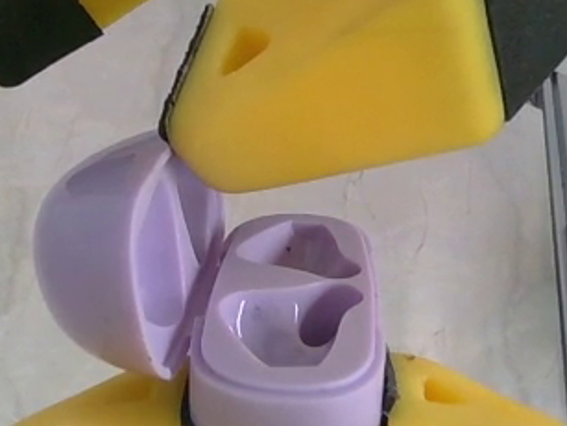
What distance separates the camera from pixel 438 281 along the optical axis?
53.9cm

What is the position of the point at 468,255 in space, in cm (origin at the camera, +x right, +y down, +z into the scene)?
(14.2, 3.2, 56.5)

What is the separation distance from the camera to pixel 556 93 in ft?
2.45

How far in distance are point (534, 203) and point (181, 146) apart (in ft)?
1.94

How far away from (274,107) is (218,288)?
2.1 centimetres

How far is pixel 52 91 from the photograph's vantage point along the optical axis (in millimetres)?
531

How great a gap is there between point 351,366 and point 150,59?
1.786 feet

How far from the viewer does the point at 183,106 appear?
7.9cm

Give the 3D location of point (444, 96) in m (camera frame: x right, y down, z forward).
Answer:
(0.018, -0.013, 0.079)

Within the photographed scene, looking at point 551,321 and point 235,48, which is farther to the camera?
point 551,321

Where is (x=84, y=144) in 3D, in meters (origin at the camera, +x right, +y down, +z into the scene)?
(-0.141, -0.049, 0.511)

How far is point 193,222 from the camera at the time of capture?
3.44 inches

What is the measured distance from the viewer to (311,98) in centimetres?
7.7

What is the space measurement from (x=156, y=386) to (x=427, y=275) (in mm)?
474

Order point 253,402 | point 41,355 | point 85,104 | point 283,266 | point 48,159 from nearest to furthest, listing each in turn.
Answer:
point 253,402 < point 283,266 < point 41,355 < point 48,159 < point 85,104

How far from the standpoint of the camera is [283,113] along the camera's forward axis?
7.8cm

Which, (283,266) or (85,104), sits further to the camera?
(85,104)

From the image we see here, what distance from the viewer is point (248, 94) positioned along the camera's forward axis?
7.6cm

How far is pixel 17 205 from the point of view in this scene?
46.5 centimetres

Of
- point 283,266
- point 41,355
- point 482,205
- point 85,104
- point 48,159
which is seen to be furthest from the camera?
point 482,205

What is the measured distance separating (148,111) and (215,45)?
0.48 m

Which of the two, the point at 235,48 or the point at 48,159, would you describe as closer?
the point at 235,48
